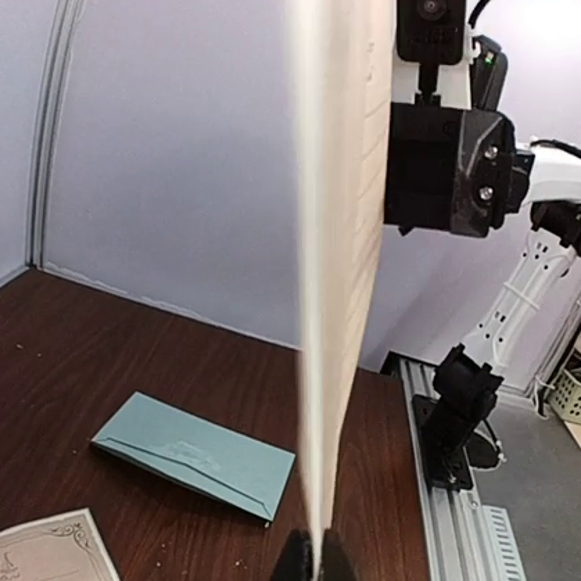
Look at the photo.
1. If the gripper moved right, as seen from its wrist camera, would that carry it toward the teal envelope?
no
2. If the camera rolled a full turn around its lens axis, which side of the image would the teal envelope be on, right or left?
left
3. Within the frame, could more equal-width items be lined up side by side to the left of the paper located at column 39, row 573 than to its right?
no
